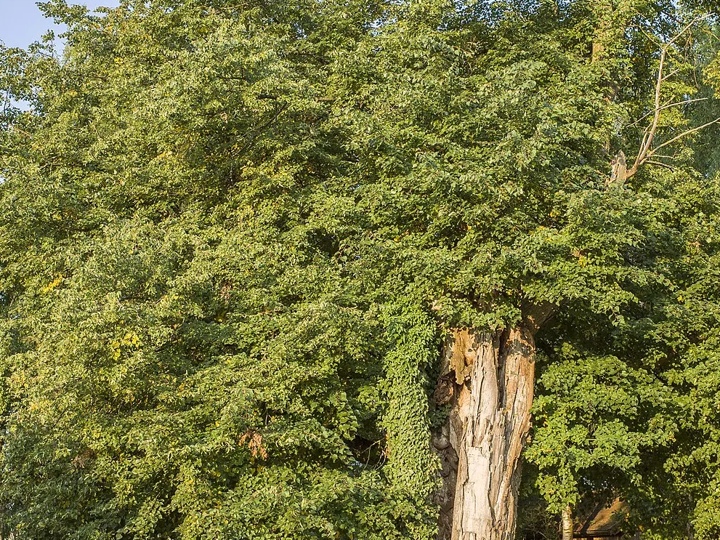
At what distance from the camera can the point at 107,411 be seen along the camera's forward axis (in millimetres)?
13736

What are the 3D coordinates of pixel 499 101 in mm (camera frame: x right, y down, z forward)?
(1978, -2387, 14045)

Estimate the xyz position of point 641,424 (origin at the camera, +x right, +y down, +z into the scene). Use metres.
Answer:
(4.57, 2.51, 16.10)

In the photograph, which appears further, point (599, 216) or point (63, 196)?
point (63, 196)

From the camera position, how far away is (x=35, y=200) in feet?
57.1

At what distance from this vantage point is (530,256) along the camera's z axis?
13.1 meters

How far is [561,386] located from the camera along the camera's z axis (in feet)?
49.7

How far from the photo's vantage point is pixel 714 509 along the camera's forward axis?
646 inches

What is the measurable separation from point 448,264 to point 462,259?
0.24 meters

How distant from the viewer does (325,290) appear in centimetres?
1406

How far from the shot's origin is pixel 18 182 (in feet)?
58.0

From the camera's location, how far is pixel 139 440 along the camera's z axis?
42.0 feet

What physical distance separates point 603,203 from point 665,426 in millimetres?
4246

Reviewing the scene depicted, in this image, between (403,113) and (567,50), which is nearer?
(403,113)

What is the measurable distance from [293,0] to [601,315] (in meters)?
7.98

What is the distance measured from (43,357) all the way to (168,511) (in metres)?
2.69

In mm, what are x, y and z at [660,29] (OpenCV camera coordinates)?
(5977, -4777, 19570)

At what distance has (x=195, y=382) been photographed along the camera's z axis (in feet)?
43.4

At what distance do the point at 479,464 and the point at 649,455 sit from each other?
383 centimetres

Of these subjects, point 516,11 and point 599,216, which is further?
point 516,11

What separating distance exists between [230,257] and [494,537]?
18.2 feet
